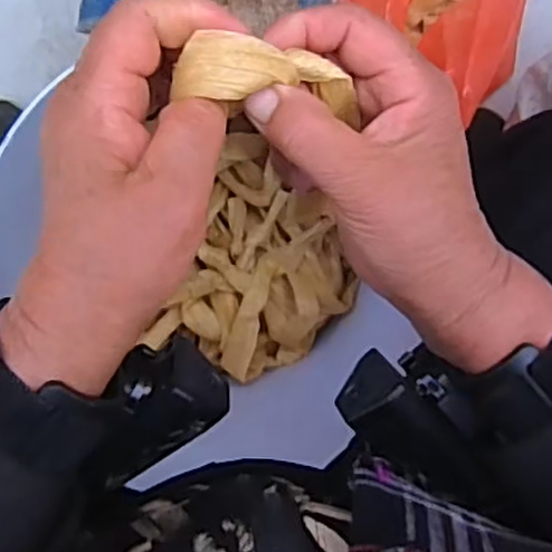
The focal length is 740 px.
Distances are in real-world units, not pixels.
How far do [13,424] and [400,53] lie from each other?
182mm

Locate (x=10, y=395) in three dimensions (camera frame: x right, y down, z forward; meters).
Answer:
(-0.084, 0.036, 0.242)

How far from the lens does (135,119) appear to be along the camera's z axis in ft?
0.795

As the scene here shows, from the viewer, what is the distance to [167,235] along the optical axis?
0.783ft

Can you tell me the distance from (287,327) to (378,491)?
38.2 centimetres

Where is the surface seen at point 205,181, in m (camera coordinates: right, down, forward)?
(-0.023, -0.032, 0.241)

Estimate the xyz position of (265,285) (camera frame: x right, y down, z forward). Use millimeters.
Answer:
(-10, 5, 643)

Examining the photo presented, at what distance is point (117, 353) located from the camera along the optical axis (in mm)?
253

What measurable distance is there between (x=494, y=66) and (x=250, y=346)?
1.135ft

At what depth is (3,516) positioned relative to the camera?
260 mm

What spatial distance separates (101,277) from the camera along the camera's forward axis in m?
0.234

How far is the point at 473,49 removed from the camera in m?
0.671

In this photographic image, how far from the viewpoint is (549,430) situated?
295 mm

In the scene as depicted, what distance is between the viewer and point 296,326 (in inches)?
26.22

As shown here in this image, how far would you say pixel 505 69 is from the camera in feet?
2.525

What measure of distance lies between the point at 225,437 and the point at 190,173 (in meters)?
0.486
